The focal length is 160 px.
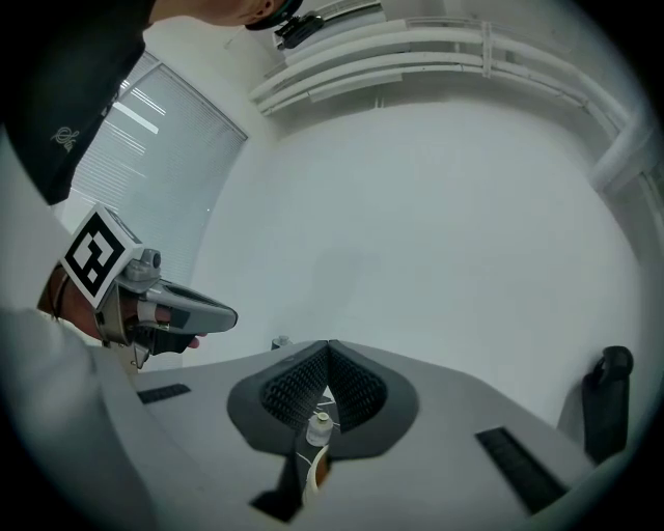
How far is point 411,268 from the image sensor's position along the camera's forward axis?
2.057 ft

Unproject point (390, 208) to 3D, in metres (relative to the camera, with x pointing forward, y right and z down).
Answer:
(0.725, 0.291, -0.271)

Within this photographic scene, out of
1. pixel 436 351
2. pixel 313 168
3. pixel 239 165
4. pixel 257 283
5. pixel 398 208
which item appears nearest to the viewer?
pixel 436 351

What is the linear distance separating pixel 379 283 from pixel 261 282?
670mm

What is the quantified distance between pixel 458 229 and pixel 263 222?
1.156 m

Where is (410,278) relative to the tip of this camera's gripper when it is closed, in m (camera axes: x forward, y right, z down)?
(0.513, 0.339, 0.010)

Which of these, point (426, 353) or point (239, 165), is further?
point (239, 165)

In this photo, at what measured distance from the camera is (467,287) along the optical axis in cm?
51.0

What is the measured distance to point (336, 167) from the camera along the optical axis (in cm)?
94.2

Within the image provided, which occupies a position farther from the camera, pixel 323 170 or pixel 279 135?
pixel 279 135

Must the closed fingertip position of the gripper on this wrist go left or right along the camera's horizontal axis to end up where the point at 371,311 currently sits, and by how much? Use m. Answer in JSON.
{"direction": "right", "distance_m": 0.181}

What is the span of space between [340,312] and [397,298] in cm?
26.2

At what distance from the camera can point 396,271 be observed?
2.131 ft

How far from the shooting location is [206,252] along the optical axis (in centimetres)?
104.8

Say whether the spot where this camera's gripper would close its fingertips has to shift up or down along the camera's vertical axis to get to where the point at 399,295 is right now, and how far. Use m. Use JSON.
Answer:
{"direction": "down", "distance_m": 0.079}

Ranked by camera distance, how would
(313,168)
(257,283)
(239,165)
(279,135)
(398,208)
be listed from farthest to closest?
(279,135)
(239,165)
(313,168)
(257,283)
(398,208)

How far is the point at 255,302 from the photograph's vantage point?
2.849 feet

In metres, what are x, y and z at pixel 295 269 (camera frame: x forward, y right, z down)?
(0.853, -0.202, 0.031)

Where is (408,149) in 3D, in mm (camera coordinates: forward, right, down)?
(760, 456, -679)

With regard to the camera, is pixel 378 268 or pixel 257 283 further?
pixel 257 283

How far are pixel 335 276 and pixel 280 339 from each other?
1.276ft

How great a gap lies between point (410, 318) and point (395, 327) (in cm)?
6.9

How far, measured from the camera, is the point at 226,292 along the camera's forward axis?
92.7 cm

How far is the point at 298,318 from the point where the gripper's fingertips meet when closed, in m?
0.725

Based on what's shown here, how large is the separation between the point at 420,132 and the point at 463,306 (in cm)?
104.7

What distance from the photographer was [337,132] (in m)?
1.070

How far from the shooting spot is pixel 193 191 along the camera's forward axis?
925 millimetres
